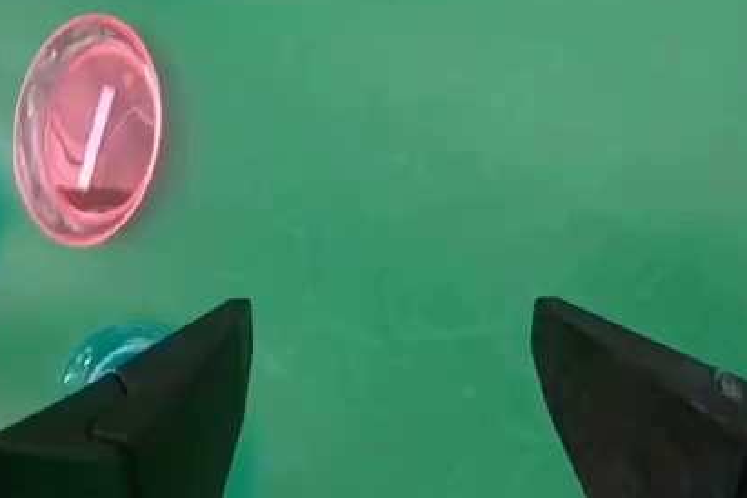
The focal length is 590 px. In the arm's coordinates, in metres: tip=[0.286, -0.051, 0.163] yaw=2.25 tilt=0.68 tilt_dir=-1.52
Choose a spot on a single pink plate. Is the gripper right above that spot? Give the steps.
Single pink plate: at (89, 126)
Spot straight below the gripper: (575, 271)
Offset right in the image ~ -0.323 m
Offset up in the image ~ 0.091 m
Image right, in the arm's axes = (cos(yaw), sin(yaw)) = (cos(2.25), sin(2.25)) = (-0.628, 0.778)
Image up, in the arm's axes = (-sin(yaw), cos(yaw)) = (-0.778, -0.628)
Move = offset right * image right + offset up * image up = -0.323 * (-0.628, 0.778) + 0.091 * (-0.778, -0.628) = (0.132, -0.308) m
Target = tip + move = (0.286, -0.051) + (0.132, -0.308) = (0.418, -0.359) m
Distance to move = sqrt(0.132**2 + (-0.308)**2) = 0.335 m
Lined up (within 0.02 m)? 0.335 >= 0.02, so no
